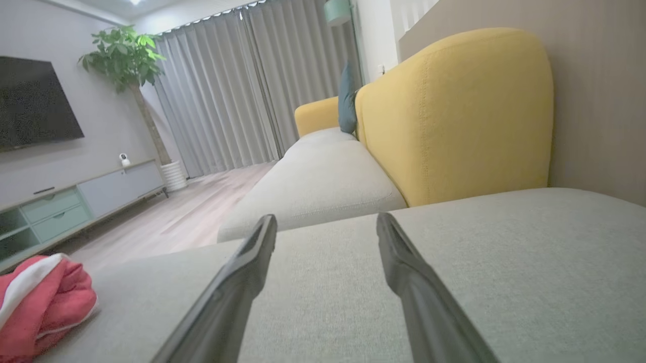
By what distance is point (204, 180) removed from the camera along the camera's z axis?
11.806ft

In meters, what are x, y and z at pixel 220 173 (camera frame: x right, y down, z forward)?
(-1.567, -0.436, 3.805)

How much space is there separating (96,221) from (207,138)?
209.2 cm

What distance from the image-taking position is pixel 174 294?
36.6cm

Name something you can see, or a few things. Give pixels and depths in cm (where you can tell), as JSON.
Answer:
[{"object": "plant", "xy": [125, 65], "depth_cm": 273.9}, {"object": "garment", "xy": [40, 303]}]

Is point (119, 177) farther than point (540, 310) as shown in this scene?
Yes

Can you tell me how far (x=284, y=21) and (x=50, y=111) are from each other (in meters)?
2.769

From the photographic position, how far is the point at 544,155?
1.769 ft

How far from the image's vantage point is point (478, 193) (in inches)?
22.39

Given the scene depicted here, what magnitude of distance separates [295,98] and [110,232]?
8.949 ft

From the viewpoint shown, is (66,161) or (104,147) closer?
(66,161)

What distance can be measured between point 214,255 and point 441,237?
1.297ft

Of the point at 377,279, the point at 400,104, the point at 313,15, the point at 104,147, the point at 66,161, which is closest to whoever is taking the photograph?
the point at 377,279

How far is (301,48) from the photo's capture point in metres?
3.383

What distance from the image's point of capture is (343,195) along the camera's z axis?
27.33 inches

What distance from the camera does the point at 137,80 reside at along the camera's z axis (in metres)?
2.941

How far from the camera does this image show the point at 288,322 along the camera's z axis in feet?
0.867

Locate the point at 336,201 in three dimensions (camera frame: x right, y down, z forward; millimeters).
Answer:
(38, 0, 683)
